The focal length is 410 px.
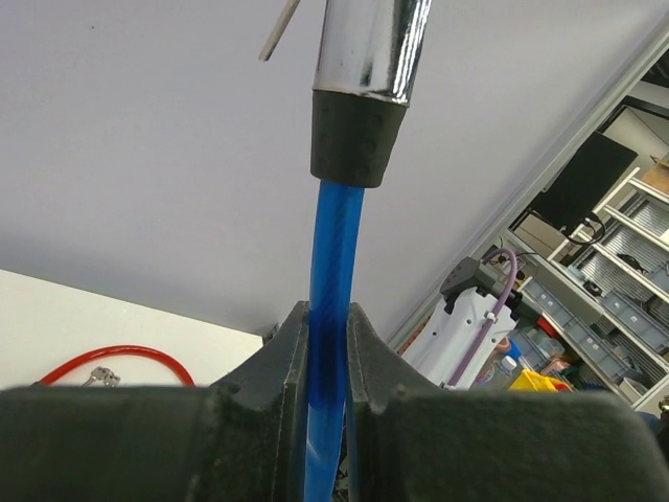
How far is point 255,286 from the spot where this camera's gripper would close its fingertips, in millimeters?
701

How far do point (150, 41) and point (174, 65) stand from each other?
3.9 centimetres

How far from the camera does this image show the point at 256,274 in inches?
32.00

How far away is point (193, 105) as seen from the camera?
1.955 feet

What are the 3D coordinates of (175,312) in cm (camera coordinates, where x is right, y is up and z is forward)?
(-32.5, -11.0, 81.1)

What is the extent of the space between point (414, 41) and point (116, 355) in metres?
0.645

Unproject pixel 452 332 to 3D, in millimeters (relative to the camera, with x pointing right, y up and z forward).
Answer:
(131, -86, 462)

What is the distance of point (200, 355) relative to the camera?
2.270ft

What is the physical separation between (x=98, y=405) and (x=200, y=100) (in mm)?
638

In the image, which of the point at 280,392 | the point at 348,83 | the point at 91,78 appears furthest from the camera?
the point at 91,78

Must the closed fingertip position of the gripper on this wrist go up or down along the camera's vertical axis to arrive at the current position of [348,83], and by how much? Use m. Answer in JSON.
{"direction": "up", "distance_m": 0.058}

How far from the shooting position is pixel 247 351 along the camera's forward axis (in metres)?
0.762

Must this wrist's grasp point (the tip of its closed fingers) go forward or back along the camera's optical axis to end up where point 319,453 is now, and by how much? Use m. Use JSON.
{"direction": "back", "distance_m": 0.018}

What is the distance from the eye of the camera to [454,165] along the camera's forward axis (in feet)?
2.394

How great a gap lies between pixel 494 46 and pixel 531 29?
62 mm

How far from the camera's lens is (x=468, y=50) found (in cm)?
61.0

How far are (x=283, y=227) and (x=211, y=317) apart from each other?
0.838ft

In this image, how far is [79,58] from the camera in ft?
1.726

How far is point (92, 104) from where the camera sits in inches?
22.07

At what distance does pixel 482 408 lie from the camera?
0.033m

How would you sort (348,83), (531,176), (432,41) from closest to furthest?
(348,83), (432,41), (531,176)

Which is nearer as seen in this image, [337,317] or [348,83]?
[348,83]

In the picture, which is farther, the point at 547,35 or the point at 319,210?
the point at 547,35

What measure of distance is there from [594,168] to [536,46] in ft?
1.081

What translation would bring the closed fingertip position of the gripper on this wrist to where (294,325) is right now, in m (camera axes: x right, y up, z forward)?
(-0.008, 0.000, -0.037)

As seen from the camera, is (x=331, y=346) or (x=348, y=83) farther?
(x=331, y=346)

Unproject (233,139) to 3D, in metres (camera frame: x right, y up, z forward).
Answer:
(-0.164, 0.186, 0.641)
